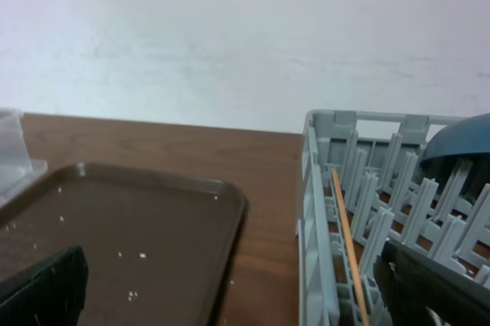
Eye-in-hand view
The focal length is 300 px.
Prompt: how far sideways is the brown tray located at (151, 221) from the tool tip
Give it in cm.
Response: Looks like 9.5 centimetres left.

Prompt: Quick check: fingertips to the brown tray, along the approach axis, how far (cm)?
Response: Estimated 23.1 centimetres.

